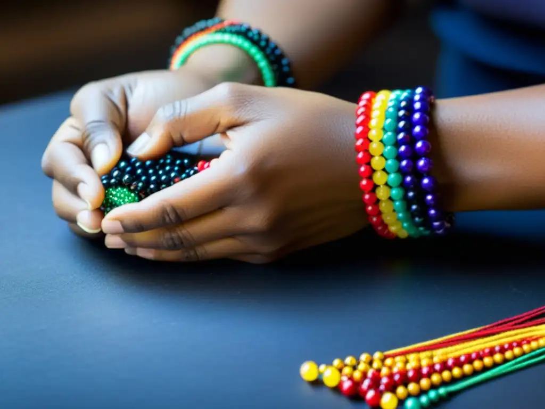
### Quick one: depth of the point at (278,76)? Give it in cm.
Estimated at 61.6 cm.

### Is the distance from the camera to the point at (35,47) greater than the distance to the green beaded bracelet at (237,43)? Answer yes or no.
yes

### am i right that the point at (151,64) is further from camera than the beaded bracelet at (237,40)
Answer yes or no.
yes

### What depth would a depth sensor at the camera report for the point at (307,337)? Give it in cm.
Somewhere near 45.5 cm.

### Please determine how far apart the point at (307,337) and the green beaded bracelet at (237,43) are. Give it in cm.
22.4 cm or so.

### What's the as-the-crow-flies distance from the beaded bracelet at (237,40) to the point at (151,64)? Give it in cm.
Estimated: 21.4 cm.

